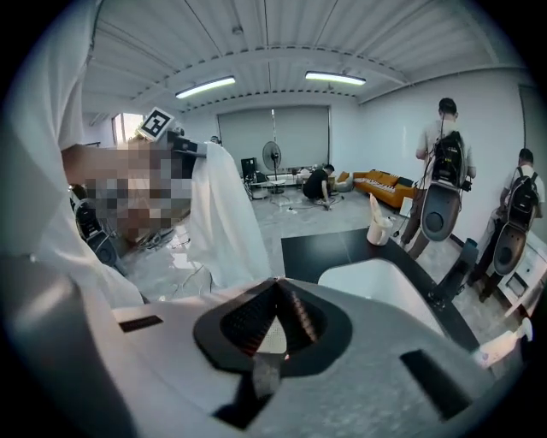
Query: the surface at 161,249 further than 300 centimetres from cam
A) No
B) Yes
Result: A) No
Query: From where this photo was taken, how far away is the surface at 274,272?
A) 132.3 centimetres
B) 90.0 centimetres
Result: A) 132.3 centimetres
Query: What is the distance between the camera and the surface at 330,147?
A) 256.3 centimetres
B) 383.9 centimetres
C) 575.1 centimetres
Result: B) 383.9 centimetres
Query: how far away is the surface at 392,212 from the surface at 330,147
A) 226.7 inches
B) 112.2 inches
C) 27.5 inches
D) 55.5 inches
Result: B) 112.2 inches
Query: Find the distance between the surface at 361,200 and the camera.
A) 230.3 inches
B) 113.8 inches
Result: B) 113.8 inches
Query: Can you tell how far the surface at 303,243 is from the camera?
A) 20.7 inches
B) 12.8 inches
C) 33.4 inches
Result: A) 20.7 inches
